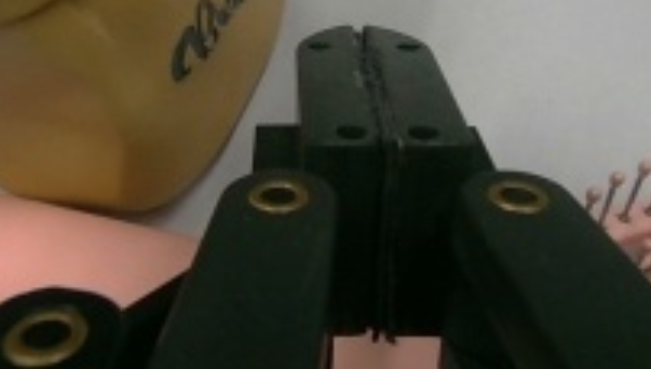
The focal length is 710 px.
Operator: Compute the depth of the surface at x=412, y=250 in camera coordinates. (in inches) Tell me briefly.
Robot: Approximately 3.3 inches.
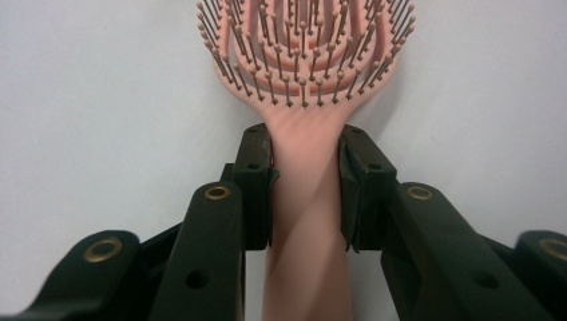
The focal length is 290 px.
Operator: Compute the depth of the surface at x=322, y=236 in camera coordinates. (in inches) Tell me briefly.
Robot: Approximately 3.5 inches.
